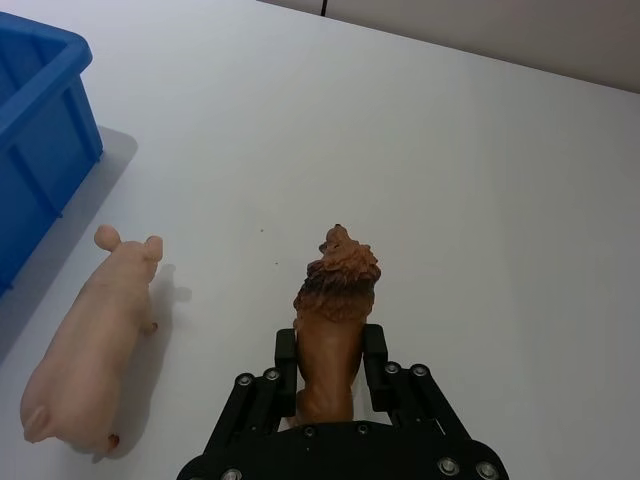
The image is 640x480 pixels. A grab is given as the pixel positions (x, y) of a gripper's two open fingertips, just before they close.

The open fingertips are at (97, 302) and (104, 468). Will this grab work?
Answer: No

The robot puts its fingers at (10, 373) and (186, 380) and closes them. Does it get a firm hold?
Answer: Yes

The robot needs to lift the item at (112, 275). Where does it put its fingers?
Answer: [[49, 315], [185, 362]]

